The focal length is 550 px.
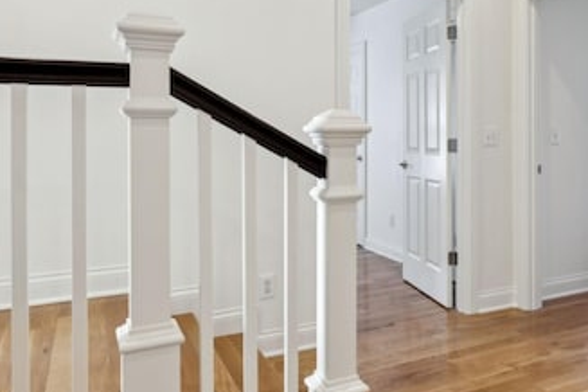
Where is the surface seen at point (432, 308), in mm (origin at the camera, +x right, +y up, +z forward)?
(912, -727, 3579)

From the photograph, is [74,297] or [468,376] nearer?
[74,297]

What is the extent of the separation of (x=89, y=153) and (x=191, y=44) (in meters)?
0.67

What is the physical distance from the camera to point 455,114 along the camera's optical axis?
3376 mm

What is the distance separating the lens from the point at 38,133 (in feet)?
8.41

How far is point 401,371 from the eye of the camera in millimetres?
2690

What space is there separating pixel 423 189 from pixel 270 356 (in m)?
1.67

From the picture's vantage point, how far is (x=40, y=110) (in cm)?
254

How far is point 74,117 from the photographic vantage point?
139 cm

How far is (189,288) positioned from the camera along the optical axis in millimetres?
2787

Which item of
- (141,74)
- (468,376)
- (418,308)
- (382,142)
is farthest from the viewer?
(382,142)

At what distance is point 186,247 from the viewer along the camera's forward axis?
2.76 meters

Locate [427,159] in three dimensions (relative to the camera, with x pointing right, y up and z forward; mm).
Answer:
(956, 264, 3839)

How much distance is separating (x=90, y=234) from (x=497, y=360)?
2.01 meters

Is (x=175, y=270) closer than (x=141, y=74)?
No

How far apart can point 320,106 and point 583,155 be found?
6.86 ft

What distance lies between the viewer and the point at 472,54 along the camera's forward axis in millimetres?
3245

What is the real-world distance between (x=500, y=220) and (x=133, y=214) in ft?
8.56

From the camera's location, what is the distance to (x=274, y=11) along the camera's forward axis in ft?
9.26

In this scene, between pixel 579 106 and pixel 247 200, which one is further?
pixel 579 106

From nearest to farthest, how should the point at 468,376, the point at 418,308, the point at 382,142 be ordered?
1. the point at 468,376
2. the point at 418,308
3. the point at 382,142

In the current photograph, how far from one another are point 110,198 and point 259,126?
1.36 meters

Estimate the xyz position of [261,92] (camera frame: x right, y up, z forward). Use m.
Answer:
(-0.15, 0.53, 2.83)
